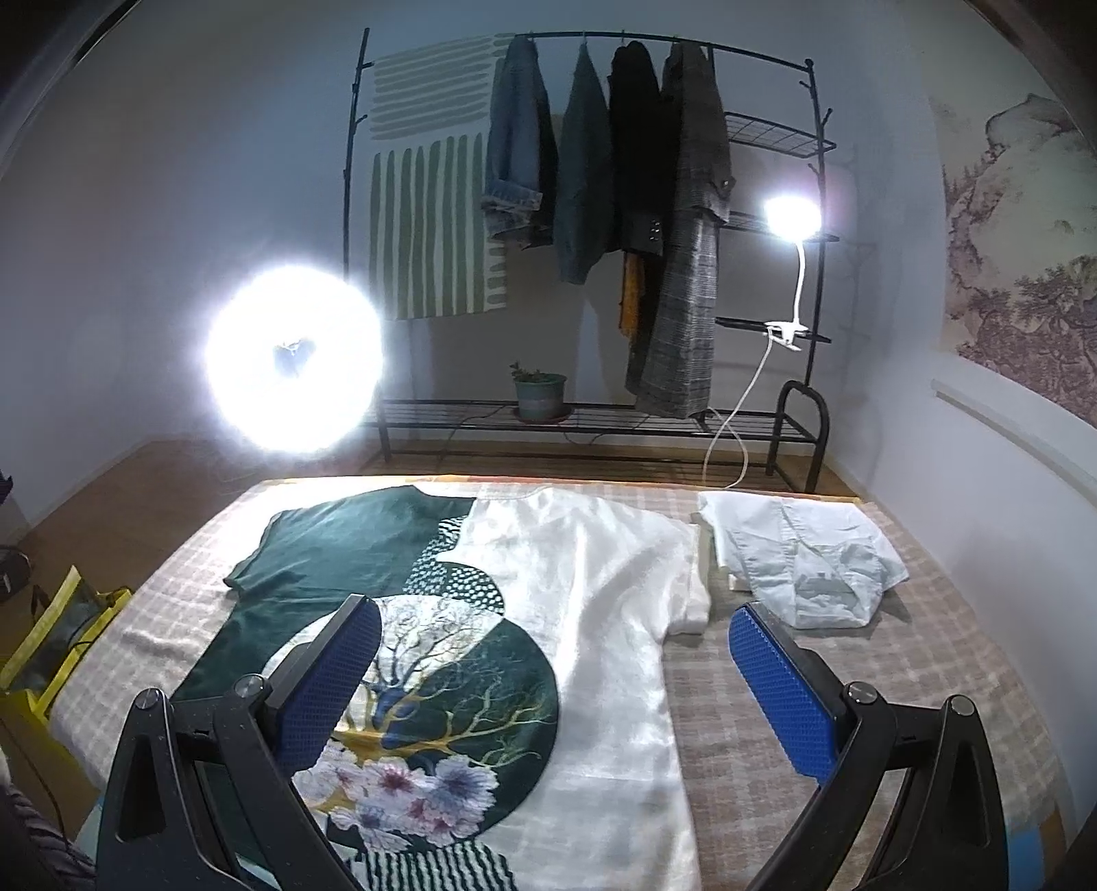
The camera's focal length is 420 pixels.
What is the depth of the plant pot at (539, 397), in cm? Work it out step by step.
Actual size ~ 13.1 cm
Opposite edges: (517, 400), (563, 395)
Apparent size = sqrt((563 - 517)**2 + (400 - 395)**2) = 46 px
Distance = focal length * actual size / apparent size = 420 * 13.1 / 46 = 119.6 cm
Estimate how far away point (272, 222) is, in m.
1.13
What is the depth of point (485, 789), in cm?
23.6
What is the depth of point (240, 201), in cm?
111.2
